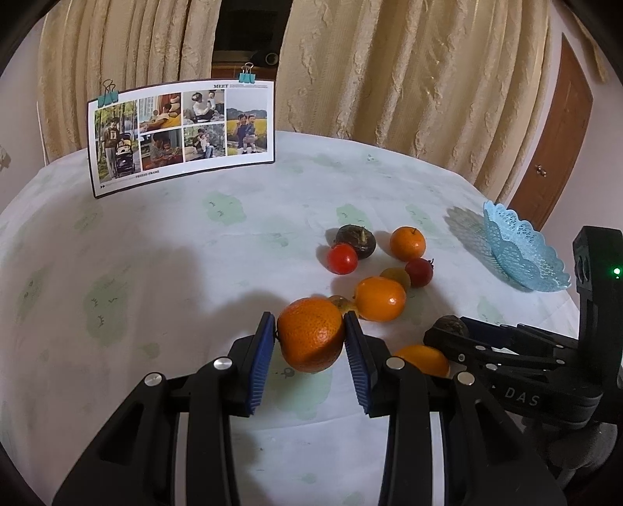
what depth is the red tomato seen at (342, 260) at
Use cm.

20.5 centimetres

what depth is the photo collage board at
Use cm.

26.2 centimetres

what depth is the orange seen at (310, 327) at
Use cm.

10.5 centimetres

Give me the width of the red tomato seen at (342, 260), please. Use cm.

2.6 centimetres

